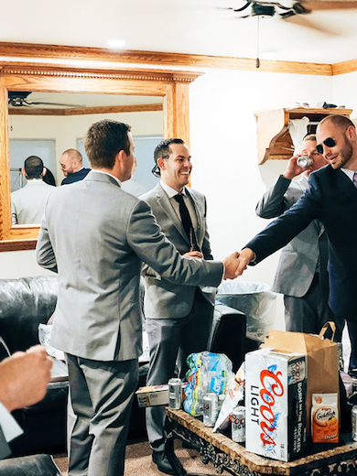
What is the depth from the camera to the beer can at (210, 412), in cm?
222.5
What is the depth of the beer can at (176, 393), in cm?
237.3
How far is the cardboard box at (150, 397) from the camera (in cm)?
242.0
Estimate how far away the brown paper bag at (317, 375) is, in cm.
201.6
